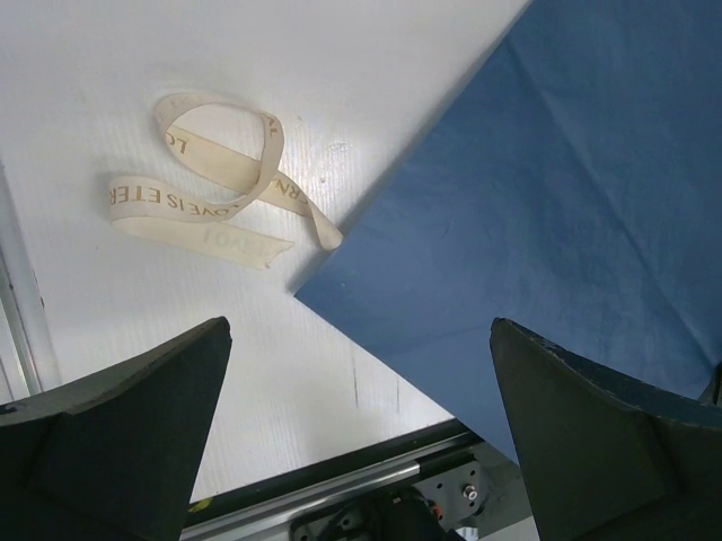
A string stretched from point (130, 202) to point (535, 292) would measure 35.4 centimetres.
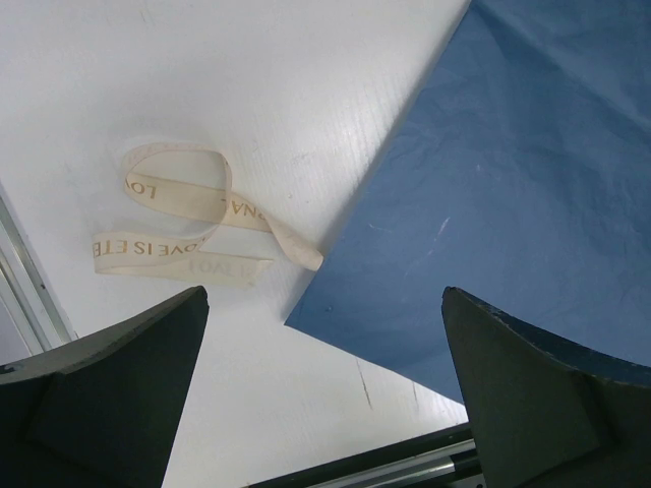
A string stretched from point (248, 235) to point (592, 314) would measure 29.1 centimetres.
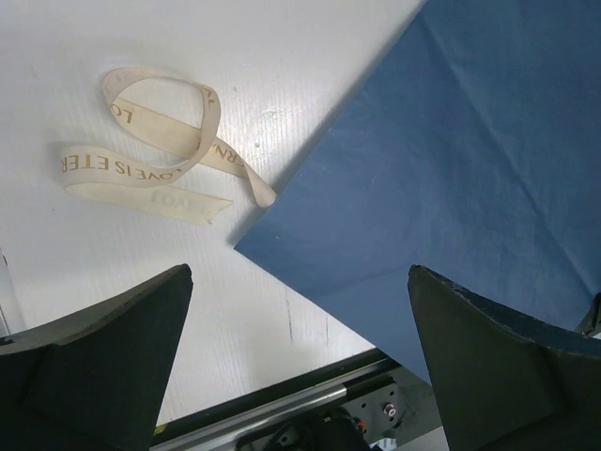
A string stretched from point (327, 397) to point (362, 284) would measure 13.7 centimetres.
